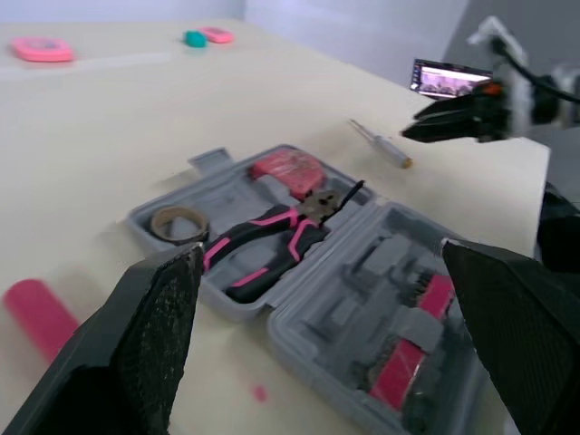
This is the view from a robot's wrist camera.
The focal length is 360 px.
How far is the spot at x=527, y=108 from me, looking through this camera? Roughly 314 millimetres.
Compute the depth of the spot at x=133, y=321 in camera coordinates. Roughly 60 millimetres.
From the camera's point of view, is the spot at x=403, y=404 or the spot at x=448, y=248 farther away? The spot at x=403, y=404.
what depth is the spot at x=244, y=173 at Roughly 326 millimetres.
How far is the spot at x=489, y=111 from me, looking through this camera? Roughly 326 millimetres.
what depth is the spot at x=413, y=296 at Roughly 244 millimetres.
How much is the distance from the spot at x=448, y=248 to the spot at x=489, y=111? Roughly 284 millimetres.
